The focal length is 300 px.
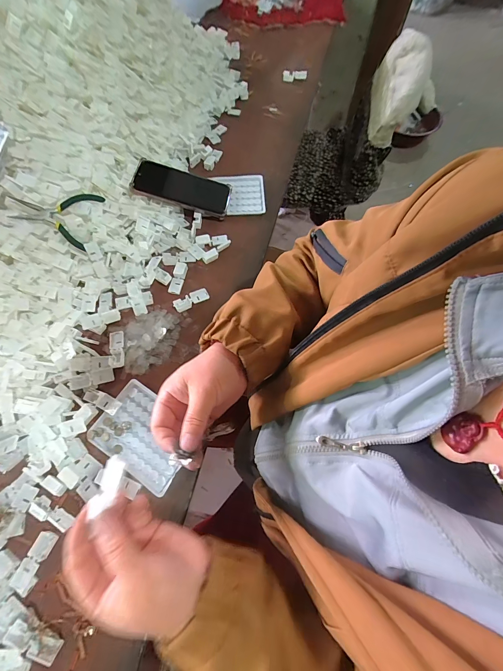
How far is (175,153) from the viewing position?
61.0 centimetres

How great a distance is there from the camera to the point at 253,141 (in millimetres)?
675

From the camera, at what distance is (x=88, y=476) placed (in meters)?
0.374

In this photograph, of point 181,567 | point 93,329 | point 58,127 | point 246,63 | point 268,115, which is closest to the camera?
point 181,567

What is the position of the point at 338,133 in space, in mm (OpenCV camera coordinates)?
(336, -780, 1156)

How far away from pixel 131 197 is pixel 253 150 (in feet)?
1.019

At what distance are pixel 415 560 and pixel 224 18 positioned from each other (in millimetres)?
1320

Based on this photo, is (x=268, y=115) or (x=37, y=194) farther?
(x=268, y=115)

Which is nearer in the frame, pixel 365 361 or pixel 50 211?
pixel 365 361

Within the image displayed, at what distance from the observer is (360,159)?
0.873m

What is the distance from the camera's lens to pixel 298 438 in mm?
292

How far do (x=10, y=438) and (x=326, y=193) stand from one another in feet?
3.304

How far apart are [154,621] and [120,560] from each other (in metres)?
0.049

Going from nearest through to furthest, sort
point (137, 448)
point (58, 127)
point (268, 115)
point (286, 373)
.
point (286, 373)
point (137, 448)
point (58, 127)
point (268, 115)

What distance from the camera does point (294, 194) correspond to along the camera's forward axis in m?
0.998

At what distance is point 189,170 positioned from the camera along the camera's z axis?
23.25 inches

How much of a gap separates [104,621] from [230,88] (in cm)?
93.0

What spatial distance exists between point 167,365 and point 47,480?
0.196 meters

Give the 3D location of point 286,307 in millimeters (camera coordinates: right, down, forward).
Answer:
(40, -31, 336)

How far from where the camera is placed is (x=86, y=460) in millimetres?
381

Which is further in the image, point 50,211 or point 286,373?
point 50,211

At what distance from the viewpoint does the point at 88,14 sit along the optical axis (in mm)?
538

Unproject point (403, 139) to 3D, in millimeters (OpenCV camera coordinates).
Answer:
(994, -1285, 1965)
